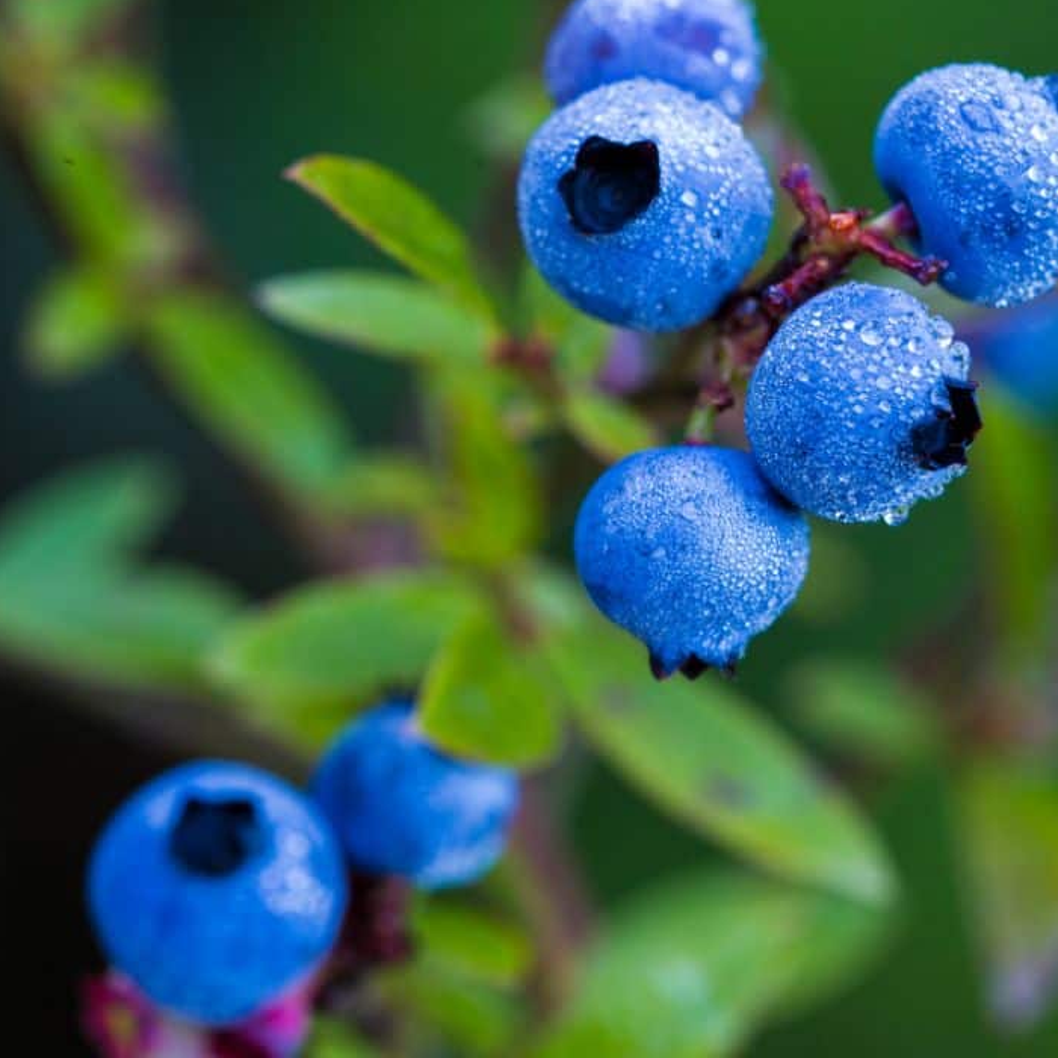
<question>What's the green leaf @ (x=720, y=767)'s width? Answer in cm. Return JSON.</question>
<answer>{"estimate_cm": 0.6}</answer>
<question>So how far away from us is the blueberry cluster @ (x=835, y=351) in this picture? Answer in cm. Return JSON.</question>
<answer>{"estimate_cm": 10.3}</answer>
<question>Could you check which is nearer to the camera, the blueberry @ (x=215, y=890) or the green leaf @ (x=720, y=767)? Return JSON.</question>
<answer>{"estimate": "blueberry"}</answer>
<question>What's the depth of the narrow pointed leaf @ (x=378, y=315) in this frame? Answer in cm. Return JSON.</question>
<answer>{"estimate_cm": 12.8}</answer>
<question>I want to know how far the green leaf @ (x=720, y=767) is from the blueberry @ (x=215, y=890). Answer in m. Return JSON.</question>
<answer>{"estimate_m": 0.029}</answer>
